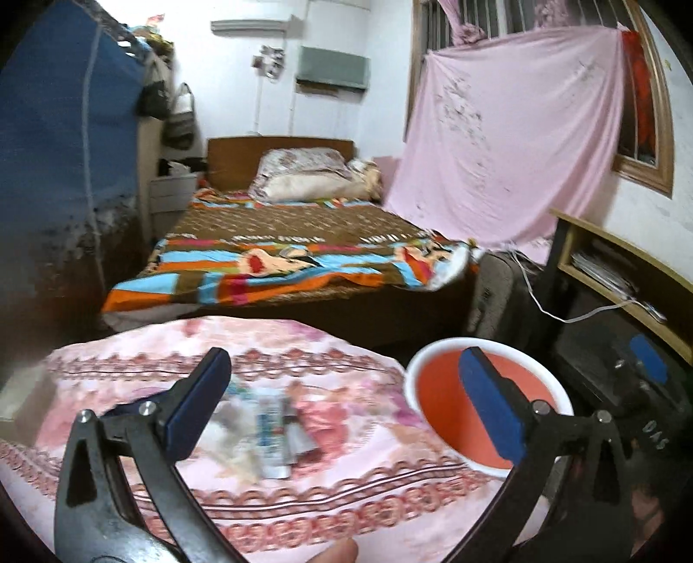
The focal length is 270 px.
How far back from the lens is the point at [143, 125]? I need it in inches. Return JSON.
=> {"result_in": 50.4}
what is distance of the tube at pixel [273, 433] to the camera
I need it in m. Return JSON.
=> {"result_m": 0.180}
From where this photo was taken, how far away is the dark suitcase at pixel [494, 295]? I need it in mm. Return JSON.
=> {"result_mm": 774}
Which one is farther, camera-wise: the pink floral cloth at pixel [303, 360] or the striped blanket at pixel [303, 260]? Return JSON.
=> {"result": "striped blanket"}
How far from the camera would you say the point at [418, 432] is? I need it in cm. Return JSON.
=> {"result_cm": 21.2}
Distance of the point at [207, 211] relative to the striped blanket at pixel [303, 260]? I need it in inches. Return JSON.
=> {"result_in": 38.0}
